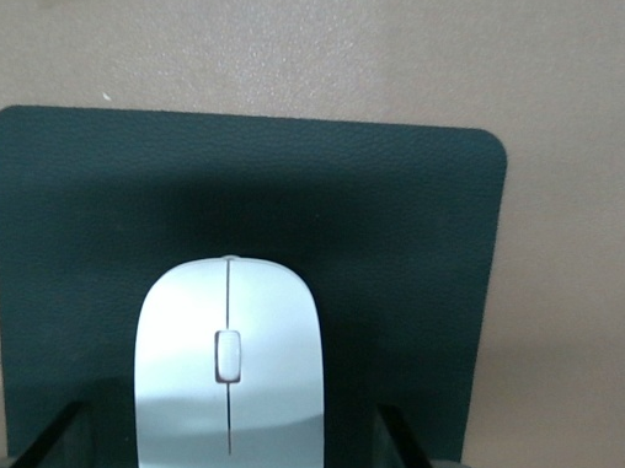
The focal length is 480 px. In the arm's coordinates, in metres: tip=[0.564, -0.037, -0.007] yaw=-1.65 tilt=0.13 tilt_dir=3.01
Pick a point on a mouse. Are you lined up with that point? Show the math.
Mouse: pixel (229, 361)
Where the gripper would land: (234, 415)
Gap right in the image ≈ 0.001 m
Gap up in the image ≈ 0.027 m
Image right, in the arm's axes = (cos(yaw), sin(yaw)) = (cos(-1.65), sin(-1.65)) = (-0.079, -0.997)
Image up, in the arm's axes = (-sin(yaw), cos(yaw)) = (0.997, -0.079)
Move = gap right × image right + gap up × image up = 0.001 × (-0.079, -0.997) + 0.027 × (0.997, -0.079) = (0.027, -0.003) m
Goal = tip + move = (0.564, -0.037) + (0.027, -0.003) = (0.591, -0.040) m
Length of the move = √(0.027² + (-0.003)²) = 0.027 m
Lined up (within 0.02 m)? 0.027 ≥ 0.02, so no
